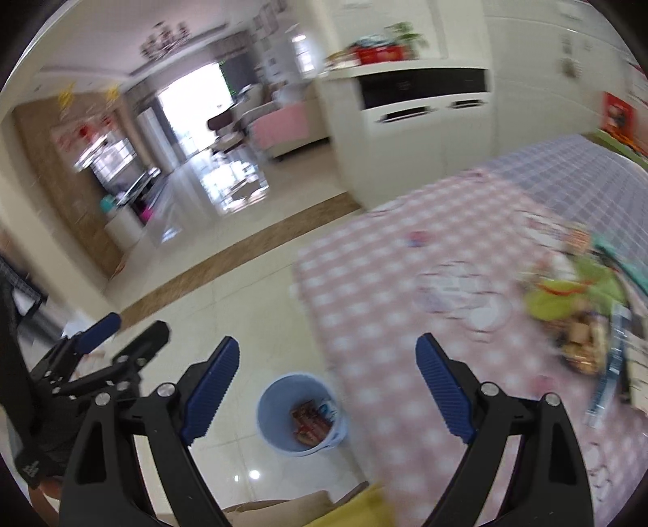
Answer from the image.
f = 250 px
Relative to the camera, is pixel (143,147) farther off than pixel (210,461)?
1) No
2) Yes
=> 2
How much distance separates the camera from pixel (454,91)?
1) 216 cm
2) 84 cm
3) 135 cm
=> 2
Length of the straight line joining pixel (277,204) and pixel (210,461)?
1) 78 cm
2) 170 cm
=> 2
